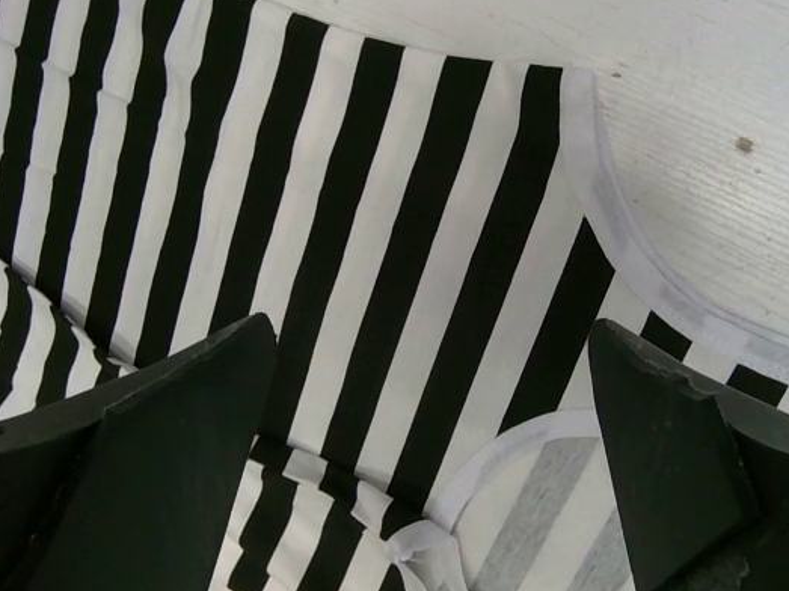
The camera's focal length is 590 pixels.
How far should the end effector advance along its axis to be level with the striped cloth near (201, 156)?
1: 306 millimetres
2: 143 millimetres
2
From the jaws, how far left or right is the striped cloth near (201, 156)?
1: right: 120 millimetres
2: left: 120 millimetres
2
